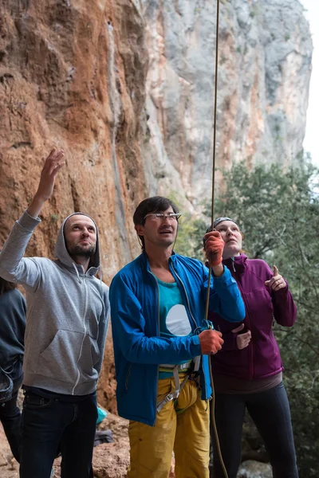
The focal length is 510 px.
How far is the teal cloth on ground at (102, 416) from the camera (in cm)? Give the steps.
Endpoints: (98, 406), (97, 425)
Actual size ≈ 17.9 cm
Size in the image = √((98 − 97)² + (425 − 406)²) = 19 px
Distance from the camera = focal length × actual size / size in the image = 510 × 17.9 / 19 = 480.5 cm
